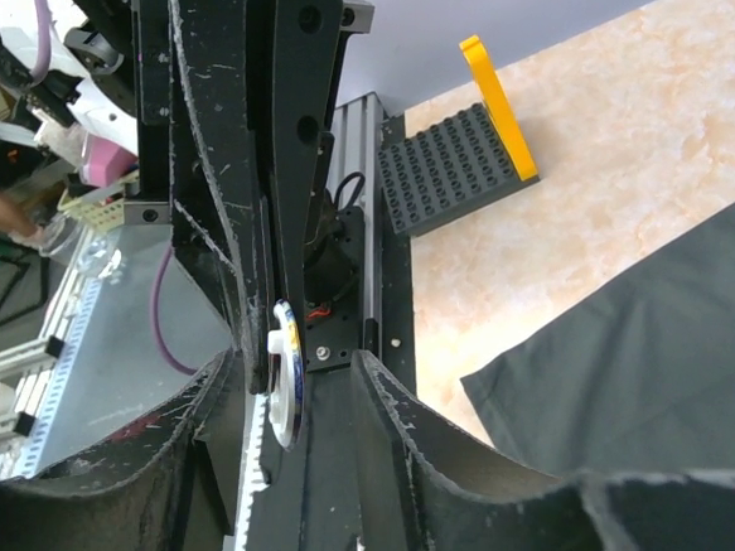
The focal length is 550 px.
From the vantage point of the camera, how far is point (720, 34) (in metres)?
0.530

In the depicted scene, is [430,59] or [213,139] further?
[430,59]

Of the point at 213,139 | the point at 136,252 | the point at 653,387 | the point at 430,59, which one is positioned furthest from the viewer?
the point at 136,252

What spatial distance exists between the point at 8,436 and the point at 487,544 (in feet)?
2.690

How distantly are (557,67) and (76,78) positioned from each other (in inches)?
19.20

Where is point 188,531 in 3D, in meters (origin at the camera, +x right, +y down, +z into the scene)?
(-0.026, 0.037, 0.075)

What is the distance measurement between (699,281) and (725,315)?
1.23 inches

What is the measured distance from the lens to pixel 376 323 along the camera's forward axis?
526 mm

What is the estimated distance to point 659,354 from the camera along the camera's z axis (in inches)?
15.53

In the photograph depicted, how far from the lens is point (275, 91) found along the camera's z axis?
0.166 m

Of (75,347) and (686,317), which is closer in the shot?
(686,317)

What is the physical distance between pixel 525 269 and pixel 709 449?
190mm

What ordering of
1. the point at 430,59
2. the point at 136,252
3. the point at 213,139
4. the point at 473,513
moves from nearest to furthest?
the point at 473,513 → the point at 213,139 → the point at 430,59 → the point at 136,252

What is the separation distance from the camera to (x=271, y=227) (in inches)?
6.50

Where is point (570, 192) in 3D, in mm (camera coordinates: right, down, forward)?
(179, -74, 509)

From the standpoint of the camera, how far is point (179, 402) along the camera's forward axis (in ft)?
0.327

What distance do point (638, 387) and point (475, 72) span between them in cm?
27.4

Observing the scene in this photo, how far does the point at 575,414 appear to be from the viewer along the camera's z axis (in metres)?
0.396

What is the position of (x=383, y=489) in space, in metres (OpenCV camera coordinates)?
(0.002, 0.035, 0.089)

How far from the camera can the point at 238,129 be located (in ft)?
0.536

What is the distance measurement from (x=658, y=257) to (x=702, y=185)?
7.4 centimetres

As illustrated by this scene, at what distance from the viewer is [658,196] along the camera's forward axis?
46.7 centimetres

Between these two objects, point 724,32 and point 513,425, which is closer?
point 513,425
